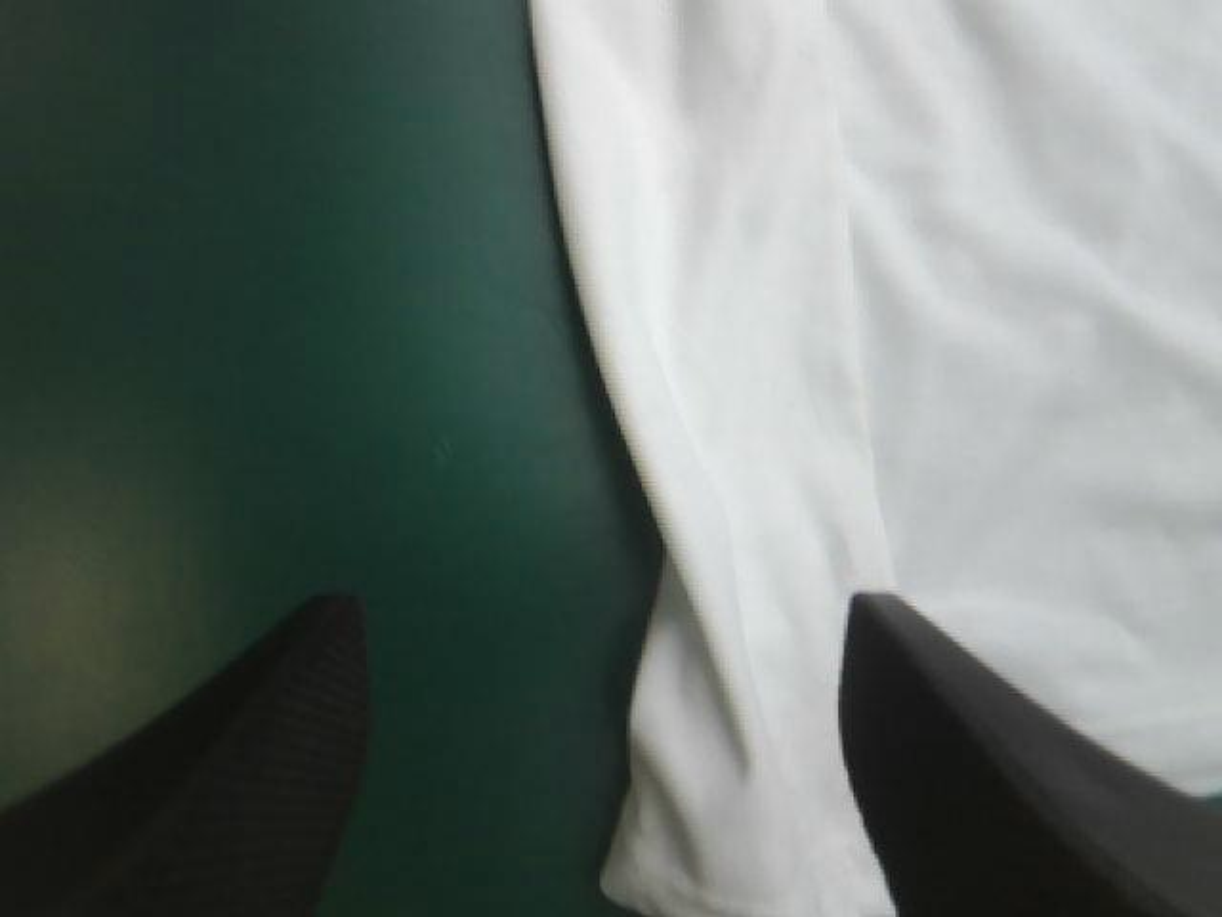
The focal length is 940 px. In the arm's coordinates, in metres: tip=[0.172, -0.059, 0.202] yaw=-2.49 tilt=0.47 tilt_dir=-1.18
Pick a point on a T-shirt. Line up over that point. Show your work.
T-shirt: at (898, 266)
Where the gripper would land: (546, 576)
Gap right in the picture ~ 0.101 m
Gap up in the picture ~ 0.083 m
Picture right, in the arm's axes = (cos(yaw), sin(yaw)) = (cos(-2.49), sin(-2.49)) = (-0.795, -0.606)
Picture up, in the arm's axes = (-sin(yaw), cos(yaw)) = (0.606, -0.795)
Move = gap right * picture right + gap up * picture up = 0.101 * (-0.795, -0.606) + 0.083 * (0.606, -0.795) = (-0.030, -0.127) m
Goal = tip + move = (0.172, -0.059) + (-0.030, -0.127) = (0.142, -0.186) m
Distance to move = sqrt((-0.030)**2 + (-0.127)**2) = 0.130 m
Already lined up (within 0.02 m)? 0.130 >= 0.02, so no
